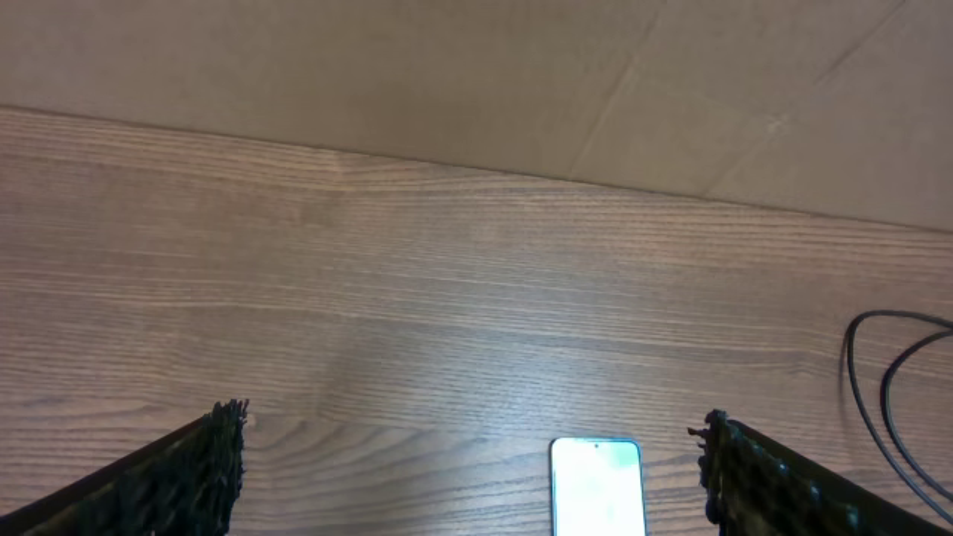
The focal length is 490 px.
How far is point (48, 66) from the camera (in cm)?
40.3
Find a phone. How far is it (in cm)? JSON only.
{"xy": [597, 484], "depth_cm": 39.1}
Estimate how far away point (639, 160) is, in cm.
46.1
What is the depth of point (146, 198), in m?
0.440
